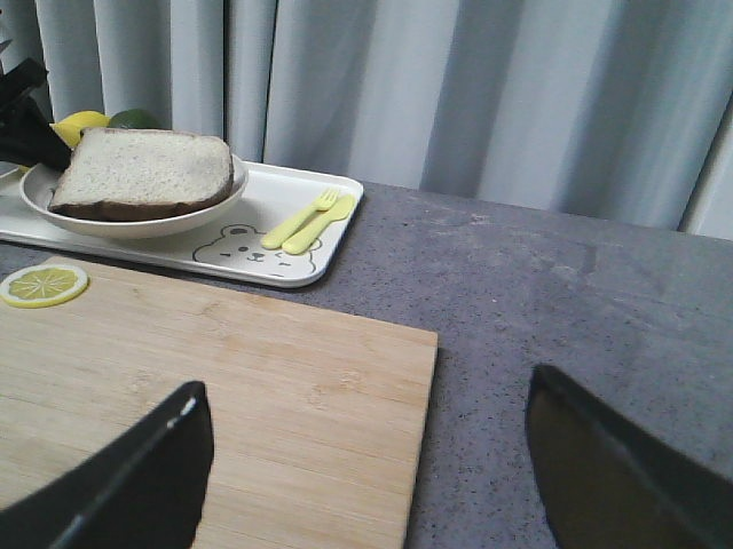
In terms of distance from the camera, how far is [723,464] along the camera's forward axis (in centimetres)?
36.0

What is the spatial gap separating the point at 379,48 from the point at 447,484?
0.567 metres

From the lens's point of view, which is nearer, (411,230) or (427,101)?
(411,230)

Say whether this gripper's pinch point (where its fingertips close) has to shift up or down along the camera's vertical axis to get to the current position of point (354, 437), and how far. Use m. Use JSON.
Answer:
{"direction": "down", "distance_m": 0.070}

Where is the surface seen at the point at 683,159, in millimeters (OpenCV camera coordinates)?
(380, -121, 675)

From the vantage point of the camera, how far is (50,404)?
327mm

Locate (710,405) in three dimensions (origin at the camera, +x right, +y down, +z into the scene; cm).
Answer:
(25.1, 10.4, 41.0)

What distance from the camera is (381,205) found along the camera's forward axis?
2.229 ft

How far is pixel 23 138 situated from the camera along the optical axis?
532mm

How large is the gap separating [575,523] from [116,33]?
0.806 metres

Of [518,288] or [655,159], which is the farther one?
[655,159]

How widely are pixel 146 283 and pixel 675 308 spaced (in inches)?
18.50

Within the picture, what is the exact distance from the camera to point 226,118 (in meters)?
0.773

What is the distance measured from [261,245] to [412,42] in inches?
12.98

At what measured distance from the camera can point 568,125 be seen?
68.8cm

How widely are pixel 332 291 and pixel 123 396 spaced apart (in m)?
0.205

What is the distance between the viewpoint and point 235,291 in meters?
0.451

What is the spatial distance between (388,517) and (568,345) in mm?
241

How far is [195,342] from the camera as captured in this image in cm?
38.9

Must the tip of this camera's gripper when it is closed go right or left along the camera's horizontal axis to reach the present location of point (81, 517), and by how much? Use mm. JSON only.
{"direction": "left", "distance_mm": 37}

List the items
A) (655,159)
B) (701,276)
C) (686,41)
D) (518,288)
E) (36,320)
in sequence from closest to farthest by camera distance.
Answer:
(36,320), (518,288), (701,276), (686,41), (655,159)

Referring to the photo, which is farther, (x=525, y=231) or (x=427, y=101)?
(x=427, y=101)

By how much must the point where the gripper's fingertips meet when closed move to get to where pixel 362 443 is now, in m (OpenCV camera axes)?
(-0.003, 0.072, 0.208)

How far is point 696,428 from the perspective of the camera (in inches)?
15.28

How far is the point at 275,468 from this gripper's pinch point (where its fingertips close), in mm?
208

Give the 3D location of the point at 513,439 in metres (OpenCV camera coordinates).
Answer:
(0.096, 0.114, 0.362)

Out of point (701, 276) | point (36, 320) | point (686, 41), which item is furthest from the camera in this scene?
point (686, 41)
